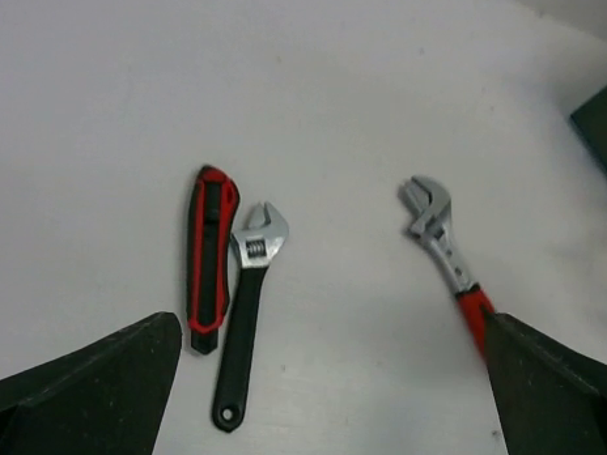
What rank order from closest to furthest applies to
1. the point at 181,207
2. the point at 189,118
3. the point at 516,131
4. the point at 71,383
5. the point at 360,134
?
the point at 71,383 < the point at 181,207 < the point at 189,118 < the point at 360,134 < the point at 516,131

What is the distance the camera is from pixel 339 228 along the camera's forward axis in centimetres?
47.1

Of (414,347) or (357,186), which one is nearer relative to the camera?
(414,347)

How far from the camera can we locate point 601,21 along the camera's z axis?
0.714 m

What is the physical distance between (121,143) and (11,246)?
0.384ft

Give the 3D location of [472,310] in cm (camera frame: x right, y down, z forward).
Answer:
(15.8, 7.7, 46.1)

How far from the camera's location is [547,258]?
0.529 m

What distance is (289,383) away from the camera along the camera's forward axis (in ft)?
1.322

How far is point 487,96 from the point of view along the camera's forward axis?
0.598 metres

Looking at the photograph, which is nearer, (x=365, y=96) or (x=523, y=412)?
(x=523, y=412)

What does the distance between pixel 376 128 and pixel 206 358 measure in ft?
0.936

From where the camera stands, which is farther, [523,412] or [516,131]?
[516,131]

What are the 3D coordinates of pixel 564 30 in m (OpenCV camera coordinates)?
(0.364, -0.275, 0.699)

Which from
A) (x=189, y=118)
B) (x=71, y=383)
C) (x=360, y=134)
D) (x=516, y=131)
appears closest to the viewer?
(x=71, y=383)

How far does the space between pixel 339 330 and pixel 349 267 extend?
0.059m

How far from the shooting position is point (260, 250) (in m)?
0.431

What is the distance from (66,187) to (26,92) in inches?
3.50

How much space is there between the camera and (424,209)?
1.612 ft

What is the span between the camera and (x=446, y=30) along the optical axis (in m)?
0.622

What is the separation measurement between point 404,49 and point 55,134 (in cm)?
37.2

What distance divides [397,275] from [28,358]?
11.79 inches

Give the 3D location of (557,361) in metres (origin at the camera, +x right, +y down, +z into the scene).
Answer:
(0.051, 0.027, 0.096)

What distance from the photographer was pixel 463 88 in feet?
1.941
